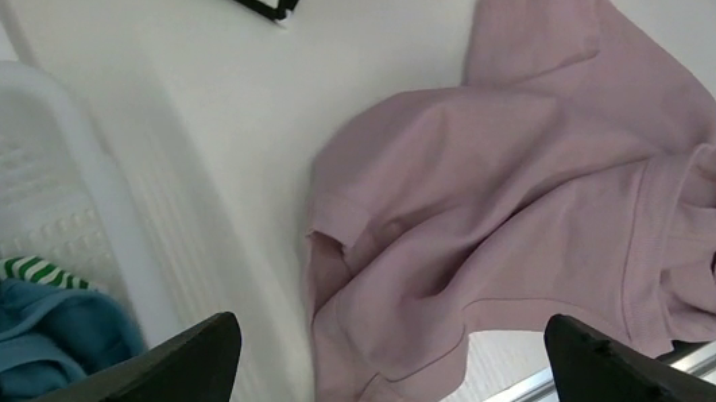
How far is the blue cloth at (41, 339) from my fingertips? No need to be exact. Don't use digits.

twenty-three centimetres

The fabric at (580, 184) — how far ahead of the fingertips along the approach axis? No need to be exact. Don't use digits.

eighteen centimetres

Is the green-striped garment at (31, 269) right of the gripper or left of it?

left

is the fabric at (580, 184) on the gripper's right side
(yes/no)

yes

